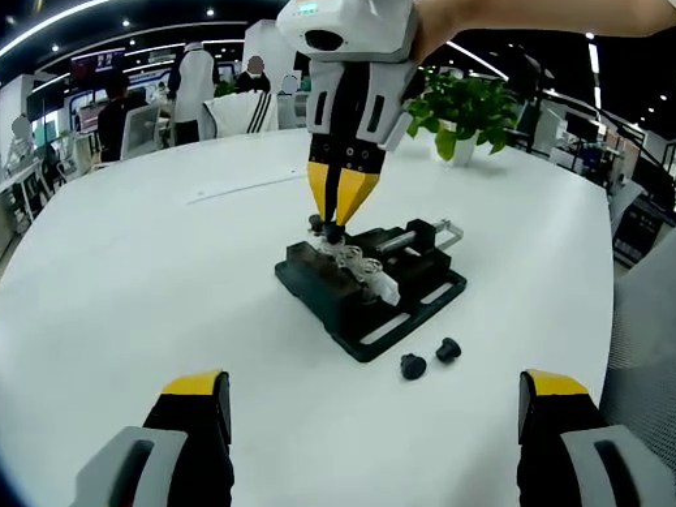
[request] Depth estimate for point (485, 162), please. I need it in cm.
[reply] 86.4
[request] I want the depth gap: how far behind point (392, 95) is point (275, 306)? I need it in cm.
[reply] 8.0
[request] Is point (534, 274) nearer the camera than point (571, 249), or is it the reverse?
[reply] point (534, 274)
[request] What's the extra depth of point (556, 127) beyond point (400, 366)? I need it in cm.
[reply] 341.3
